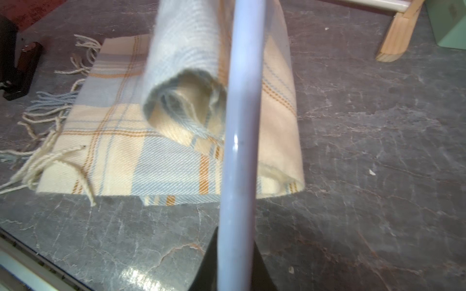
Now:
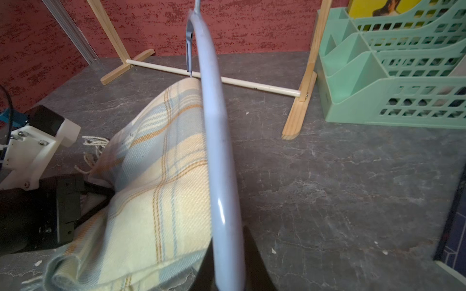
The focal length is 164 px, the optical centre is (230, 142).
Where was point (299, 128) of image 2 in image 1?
[404, 48]
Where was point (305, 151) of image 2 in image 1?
[409, 76]
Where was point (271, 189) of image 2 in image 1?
[365, 112]
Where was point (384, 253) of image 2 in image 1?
out of view
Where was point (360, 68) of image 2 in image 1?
out of view
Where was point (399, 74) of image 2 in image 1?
out of view
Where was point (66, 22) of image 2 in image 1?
out of view
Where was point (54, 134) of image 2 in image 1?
moved
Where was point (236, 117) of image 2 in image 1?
[312, 32]
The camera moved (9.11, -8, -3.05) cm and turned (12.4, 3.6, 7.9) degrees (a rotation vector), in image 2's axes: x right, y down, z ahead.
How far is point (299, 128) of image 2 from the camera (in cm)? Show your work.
Match in image 1: (404, 48)
Lens distortion: small, but non-square pixels can throw off triangulation
Estimated depth: about 30.7 cm
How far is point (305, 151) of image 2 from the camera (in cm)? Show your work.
Match in image 1: (409, 76)
Lens distortion: small
Corrected for the turn = (409, 76) rotated by (-12.4, -3.6, -7.9) degrees = (370, 97)
Parallax in x = 370 - 305 = 65 px
Pixels from centre = 370 - 230 = 140 px
Depth = (focal length * move right - pixels from centre * move ahead) / parallax = (164 * 9.11 - 140 * (-3.05)) / 65 = (1494.04 - (-427)) / 65 = 1921.04 / 65 = 29.6 cm
